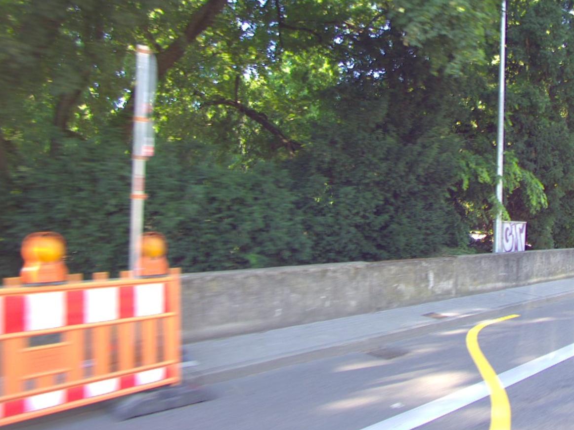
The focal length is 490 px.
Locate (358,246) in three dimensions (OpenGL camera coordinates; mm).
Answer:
(1470, -609, -9950)

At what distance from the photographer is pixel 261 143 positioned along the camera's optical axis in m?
20.3

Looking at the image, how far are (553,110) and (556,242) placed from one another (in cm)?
383

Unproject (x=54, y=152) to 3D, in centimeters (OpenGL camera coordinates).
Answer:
(-315, 82, -698)

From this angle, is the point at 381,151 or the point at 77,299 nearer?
the point at 77,299

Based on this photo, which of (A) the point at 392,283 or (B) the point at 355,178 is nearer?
(A) the point at 392,283

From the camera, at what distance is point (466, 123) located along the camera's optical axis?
48.8 ft

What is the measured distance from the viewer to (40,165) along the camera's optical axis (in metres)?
6.76

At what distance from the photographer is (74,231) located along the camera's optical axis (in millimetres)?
6323

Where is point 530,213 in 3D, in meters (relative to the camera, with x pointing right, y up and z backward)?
(7.28, 0.05, -14.15)

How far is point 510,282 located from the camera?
10.6m

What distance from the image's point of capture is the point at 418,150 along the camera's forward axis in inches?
381

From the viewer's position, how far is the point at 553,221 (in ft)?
46.6

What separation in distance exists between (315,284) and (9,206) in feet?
13.6

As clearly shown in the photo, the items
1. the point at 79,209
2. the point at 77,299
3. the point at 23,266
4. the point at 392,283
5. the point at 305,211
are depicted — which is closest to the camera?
the point at 77,299

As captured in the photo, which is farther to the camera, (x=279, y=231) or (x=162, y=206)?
(x=279, y=231)

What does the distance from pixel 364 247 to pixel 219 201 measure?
3.75m

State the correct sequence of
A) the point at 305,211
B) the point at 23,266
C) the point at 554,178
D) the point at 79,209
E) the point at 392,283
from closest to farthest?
the point at 79,209 < the point at 23,266 < the point at 392,283 < the point at 305,211 < the point at 554,178

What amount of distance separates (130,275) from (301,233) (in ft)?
10.8

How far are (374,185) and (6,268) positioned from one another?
6.38 meters

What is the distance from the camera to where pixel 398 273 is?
320 inches

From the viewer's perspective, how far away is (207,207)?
729cm

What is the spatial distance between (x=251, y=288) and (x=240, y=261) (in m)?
1.44
